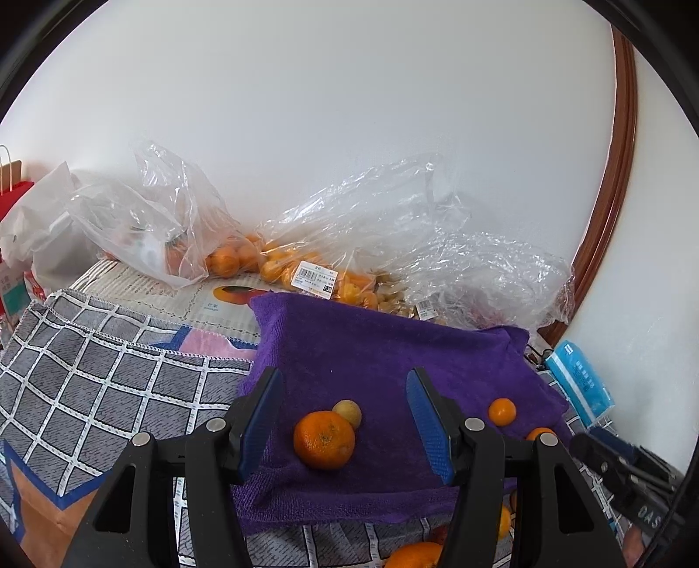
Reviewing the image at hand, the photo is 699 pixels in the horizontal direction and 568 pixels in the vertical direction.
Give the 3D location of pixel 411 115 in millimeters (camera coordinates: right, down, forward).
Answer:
(105, -295, 336)

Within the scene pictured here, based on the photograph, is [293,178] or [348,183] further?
[293,178]

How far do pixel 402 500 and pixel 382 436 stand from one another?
7.6cm

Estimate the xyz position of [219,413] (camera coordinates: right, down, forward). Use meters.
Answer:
(-0.090, 0.079, 0.168)

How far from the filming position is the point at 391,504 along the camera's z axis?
0.12 metres

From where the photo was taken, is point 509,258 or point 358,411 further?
point 509,258

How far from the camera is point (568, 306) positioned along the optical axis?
419mm

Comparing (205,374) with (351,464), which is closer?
(351,464)

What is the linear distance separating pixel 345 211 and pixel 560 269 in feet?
1.02

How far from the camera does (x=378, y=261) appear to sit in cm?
37.7

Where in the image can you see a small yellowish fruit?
[348, 413]

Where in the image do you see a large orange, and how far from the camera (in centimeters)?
[323, 439], 15.2 centimeters

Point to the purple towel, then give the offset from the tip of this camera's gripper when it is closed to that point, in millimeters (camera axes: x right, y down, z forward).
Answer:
(375, 349), offset (34, 16, 163)

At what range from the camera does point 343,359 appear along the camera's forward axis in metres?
0.26

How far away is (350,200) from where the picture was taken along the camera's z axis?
1.098 ft

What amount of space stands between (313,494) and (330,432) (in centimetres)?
4.6

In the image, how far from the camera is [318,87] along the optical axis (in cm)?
30.2

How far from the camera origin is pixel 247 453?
0.223ft

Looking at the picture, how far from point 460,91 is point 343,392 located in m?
0.48

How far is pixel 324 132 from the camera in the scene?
13.46 inches
